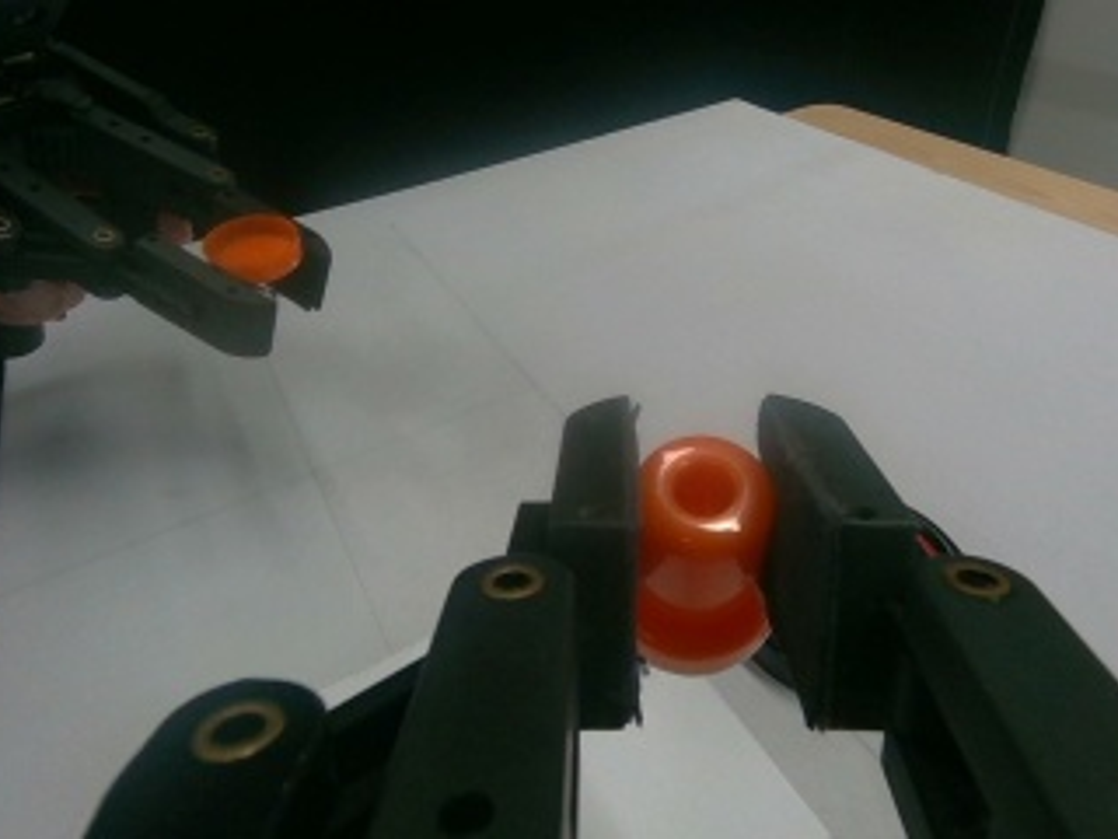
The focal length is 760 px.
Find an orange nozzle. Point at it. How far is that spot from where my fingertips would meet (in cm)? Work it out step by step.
Where the fingertips would meet: pixel (691, 463), depth ≈ 11.2 cm
Orange nozzle: pixel (253, 242), depth ≈ 22.0 cm
Ahead = object depth - fingertip depth = 22.0 - 11.2 = 10.8 cm
Right of the fingertips ≈ -11.8 cm
Down from the fingertips ≈ -5.8 cm
Distance = sqrt(ahead^2 + right^2 + down^2) = sqrt(10.8^2 + (-11.8)^2 + (-5.8)^2) = 17.0 cm
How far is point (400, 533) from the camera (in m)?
0.256
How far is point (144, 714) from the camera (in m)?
0.208
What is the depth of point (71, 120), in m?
0.229
